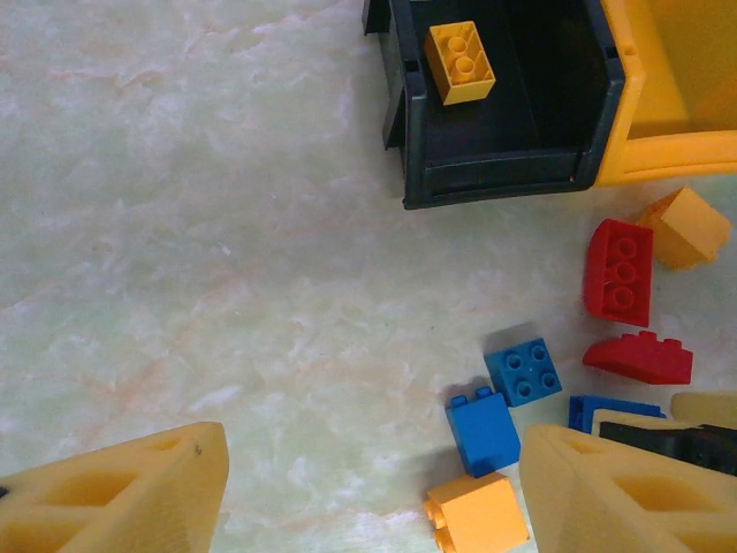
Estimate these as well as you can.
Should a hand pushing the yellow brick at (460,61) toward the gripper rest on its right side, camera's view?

yes

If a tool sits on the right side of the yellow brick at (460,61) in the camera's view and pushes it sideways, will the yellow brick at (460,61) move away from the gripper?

no

